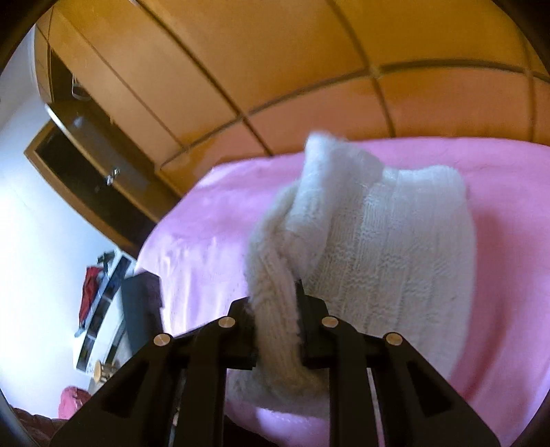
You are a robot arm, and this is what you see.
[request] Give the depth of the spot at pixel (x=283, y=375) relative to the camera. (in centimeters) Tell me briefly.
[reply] The spot at pixel (x=283, y=375) sits about 7.8 centimeters away.
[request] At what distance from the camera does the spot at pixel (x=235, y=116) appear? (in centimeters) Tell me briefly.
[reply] Around 56.2 centimeters.
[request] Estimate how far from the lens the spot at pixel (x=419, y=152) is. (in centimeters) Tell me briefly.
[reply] Estimated at 32.3 centimeters.
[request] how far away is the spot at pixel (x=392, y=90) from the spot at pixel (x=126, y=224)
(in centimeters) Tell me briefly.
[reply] Just about 255.9 centimeters.
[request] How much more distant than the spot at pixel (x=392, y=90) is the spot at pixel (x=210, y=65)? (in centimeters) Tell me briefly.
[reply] Around 9.1 centimeters, I think.
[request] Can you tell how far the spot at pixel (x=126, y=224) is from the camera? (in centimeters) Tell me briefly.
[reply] Approximately 199.9 centimeters.
